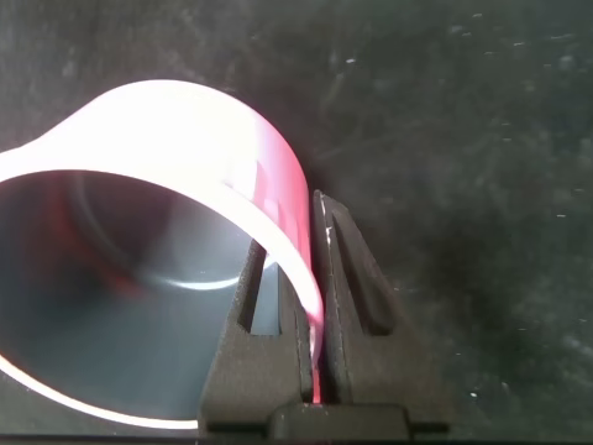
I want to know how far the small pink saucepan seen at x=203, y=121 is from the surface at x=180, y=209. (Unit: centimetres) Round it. 5 cm
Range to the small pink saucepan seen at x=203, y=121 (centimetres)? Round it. 8 cm
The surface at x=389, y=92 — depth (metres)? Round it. 0.13 m
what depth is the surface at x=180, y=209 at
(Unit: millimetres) 117 mm
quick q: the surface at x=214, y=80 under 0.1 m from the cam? no
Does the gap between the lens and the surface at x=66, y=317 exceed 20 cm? no
